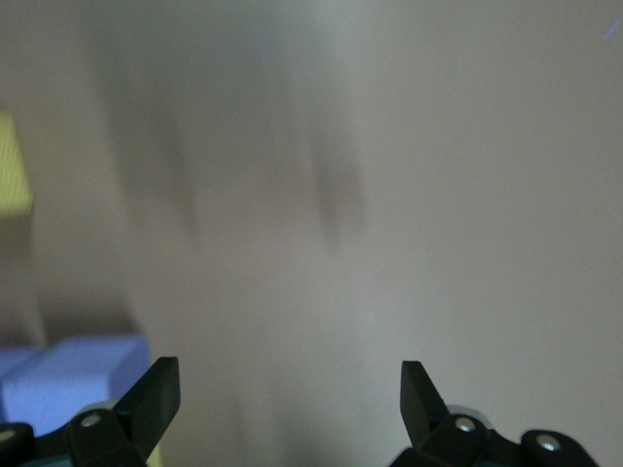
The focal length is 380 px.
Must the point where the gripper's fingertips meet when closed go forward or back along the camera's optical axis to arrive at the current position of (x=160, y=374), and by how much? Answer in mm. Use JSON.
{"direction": "back", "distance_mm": 30}

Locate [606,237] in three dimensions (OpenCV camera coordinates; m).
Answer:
(0.209, 0.000, 0.267)

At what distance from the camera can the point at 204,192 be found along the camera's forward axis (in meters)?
0.260

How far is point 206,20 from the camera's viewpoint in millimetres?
243

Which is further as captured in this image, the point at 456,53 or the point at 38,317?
the point at 38,317

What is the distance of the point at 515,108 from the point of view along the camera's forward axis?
0.253 metres

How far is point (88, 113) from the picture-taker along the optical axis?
0.252m

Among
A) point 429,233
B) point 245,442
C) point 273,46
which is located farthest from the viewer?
point 245,442

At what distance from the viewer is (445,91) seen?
0.251 m

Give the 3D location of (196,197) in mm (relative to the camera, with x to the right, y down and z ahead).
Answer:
(-82, -28, 261)

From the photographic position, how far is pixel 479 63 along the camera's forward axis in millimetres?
249

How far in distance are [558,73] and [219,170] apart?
0.777 feet

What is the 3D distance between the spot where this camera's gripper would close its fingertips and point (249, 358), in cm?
12.5

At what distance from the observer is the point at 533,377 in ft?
0.930

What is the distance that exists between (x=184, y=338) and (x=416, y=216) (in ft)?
0.622

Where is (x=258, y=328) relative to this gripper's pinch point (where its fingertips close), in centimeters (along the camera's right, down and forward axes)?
(-3.1, 0.4, 11.2)

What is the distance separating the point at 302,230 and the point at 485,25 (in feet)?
0.594

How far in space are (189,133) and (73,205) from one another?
0.317ft

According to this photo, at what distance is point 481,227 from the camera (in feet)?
0.871

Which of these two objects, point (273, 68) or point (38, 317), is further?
point (38, 317)

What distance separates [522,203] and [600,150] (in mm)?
63

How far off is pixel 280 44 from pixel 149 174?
124mm

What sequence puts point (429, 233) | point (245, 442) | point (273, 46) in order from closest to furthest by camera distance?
point (273, 46) < point (429, 233) < point (245, 442)

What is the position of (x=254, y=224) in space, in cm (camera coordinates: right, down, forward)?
(-4.2, -0.9, 26.4)

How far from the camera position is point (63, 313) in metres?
0.273

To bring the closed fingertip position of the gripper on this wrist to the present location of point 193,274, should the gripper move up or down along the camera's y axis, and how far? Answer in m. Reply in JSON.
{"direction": "up", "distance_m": 0.036}

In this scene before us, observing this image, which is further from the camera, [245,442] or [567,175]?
[245,442]
